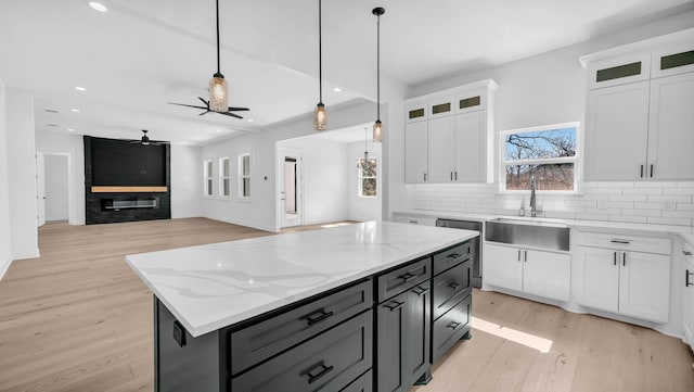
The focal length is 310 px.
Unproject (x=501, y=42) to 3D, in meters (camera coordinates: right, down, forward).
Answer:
(1.72, -1.71, 3.41)

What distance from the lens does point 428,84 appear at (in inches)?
181

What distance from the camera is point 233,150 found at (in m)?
9.47

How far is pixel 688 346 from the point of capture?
7.95 feet

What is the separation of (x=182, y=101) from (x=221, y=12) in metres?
3.59

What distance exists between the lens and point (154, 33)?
10.2ft

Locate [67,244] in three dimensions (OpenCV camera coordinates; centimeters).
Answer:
(-566, 99, 620)

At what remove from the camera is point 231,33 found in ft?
8.60

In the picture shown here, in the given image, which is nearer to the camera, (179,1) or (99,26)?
(179,1)

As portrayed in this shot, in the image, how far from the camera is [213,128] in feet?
26.2

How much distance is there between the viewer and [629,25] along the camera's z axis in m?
3.03

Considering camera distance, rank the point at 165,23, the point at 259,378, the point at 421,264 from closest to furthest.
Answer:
the point at 259,378, the point at 421,264, the point at 165,23

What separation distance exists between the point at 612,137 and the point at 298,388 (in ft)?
11.7

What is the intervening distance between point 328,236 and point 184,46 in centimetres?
284

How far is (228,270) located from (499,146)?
12.4ft

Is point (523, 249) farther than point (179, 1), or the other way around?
point (523, 249)

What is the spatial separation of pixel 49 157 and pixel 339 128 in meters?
10.6

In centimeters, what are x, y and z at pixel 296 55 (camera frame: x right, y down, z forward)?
(-52, -143, 313)

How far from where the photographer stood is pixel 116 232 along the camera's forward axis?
307 inches

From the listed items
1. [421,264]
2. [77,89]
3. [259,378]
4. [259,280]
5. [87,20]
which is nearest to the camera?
[259,378]

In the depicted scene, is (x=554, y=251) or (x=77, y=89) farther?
(x=77, y=89)

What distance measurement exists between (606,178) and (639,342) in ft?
4.80

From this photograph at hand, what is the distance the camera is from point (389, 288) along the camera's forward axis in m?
1.58
